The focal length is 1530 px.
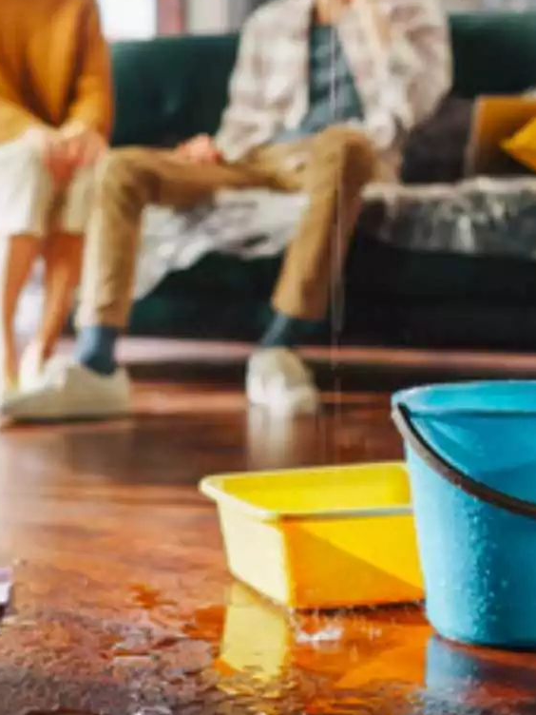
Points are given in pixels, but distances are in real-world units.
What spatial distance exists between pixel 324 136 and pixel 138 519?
136 centimetres

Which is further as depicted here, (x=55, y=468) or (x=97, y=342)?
(x=97, y=342)

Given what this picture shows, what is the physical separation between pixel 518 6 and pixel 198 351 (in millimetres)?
997

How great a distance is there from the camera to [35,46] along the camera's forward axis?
9.93ft

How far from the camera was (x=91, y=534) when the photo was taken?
1.76 m

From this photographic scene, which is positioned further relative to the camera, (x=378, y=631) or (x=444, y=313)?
(x=444, y=313)

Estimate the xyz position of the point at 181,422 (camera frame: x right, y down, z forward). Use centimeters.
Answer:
(-15, 11, 270)

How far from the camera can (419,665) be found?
124 centimetres

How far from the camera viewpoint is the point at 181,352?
3231mm

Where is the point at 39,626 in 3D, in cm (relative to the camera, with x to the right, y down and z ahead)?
(-20, 24, 136)

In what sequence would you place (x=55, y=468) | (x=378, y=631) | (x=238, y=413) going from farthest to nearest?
(x=238, y=413), (x=55, y=468), (x=378, y=631)

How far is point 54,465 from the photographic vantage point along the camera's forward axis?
2265mm

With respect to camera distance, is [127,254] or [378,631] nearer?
[378,631]

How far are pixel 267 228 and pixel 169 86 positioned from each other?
43 cm

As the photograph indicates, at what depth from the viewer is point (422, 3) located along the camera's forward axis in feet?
10.4

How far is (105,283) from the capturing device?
117 inches

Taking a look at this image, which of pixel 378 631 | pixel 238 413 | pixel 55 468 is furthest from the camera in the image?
pixel 238 413

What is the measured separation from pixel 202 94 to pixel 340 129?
14.0 inches

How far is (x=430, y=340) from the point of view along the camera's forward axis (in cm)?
299

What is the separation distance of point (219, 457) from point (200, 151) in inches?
39.0

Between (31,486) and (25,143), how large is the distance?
108 cm

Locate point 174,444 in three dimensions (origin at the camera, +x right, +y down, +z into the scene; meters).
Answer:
(-0.15, 0.14, 2.45)

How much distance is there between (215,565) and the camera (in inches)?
63.2
